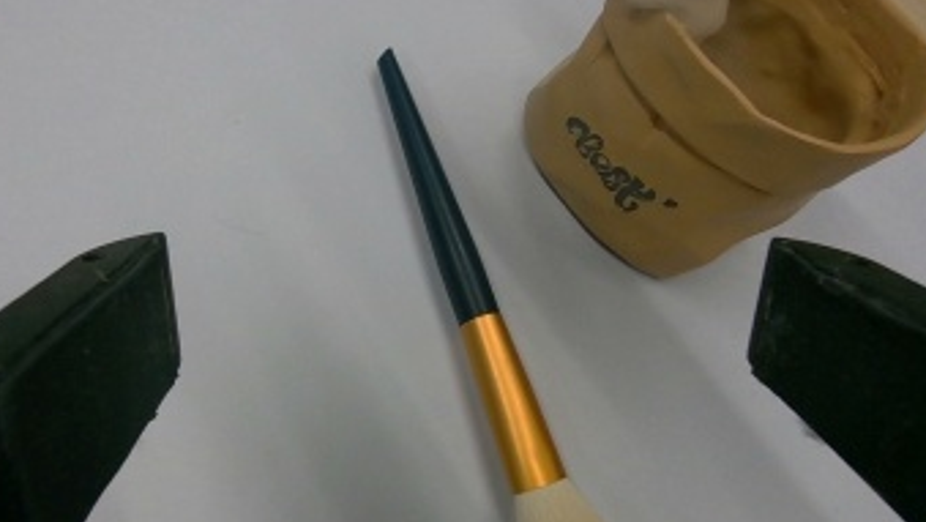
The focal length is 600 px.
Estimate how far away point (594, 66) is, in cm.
16.0
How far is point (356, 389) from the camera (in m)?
0.164
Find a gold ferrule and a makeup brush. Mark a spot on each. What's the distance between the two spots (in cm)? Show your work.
Gold ferrule: pixel (531, 457), depth ≈ 15.0 cm
Makeup brush: pixel (506, 392), depth ≈ 15.6 cm
Gap in the image plane ≈ 1.6 cm
Depth gap = 15.6 − 15.0 = 0.6 cm
Total distance = √(gap in the image plane² + depth gap²) = √(1.6² + 0.6²) = 1.7 cm
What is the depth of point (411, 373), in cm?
16.8
